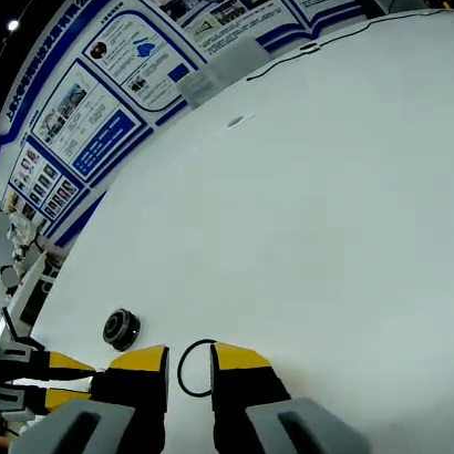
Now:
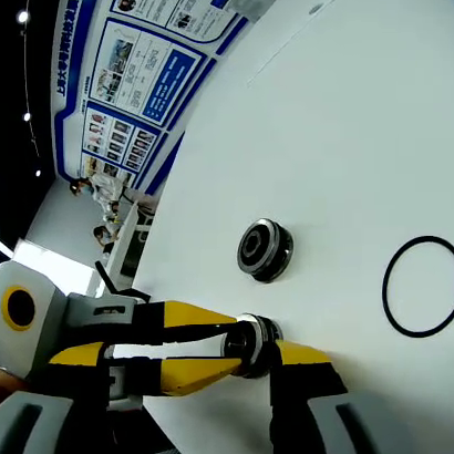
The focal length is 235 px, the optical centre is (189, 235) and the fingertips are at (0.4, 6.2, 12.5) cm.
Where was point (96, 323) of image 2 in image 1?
[6, 359]
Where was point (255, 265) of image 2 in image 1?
[111, 338]
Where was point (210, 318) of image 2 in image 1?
[79, 366]
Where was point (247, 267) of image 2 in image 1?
[107, 339]
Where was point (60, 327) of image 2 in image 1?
out of view
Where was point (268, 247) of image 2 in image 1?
[121, 328]
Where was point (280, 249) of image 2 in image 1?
[129, 330]
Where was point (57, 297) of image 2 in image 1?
out of view
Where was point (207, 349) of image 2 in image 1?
[76, 386]
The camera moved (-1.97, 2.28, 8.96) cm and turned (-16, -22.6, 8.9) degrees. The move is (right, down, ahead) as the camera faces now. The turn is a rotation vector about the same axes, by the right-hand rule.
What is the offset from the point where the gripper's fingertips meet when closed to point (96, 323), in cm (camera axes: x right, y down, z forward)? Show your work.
Match in image 1: (6, 359)
Lens distortion: too large to triangulate
Depth by eye ≈ 14.5 cm
Right of the camera ≈ -6.4 cm
Down from the camera ≈ 6.1 cm
Offset = (right, down, depth) - fingertips = (-6.4, 6.1, 14.5) - (0.4, 6.2, 12.5) = (-6.8, -0.1, 2.0) cm
Between the fingers? no
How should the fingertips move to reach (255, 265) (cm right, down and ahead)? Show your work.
Match in image 1: (111, 338)
Lens distortion: too large to triangulate
Depth by eye ≈ 15.4 cm
Right of the camera ≈ 4.5 cm
Down from the camera ≈ 2.0 cm
Offset = (right, down, depth) - fingertips = (4.5, 2.0, 15.4) - (0.4, 6.2, 12.5) = (4.1, -4.2, 2.9) cm
Between the fingers? no
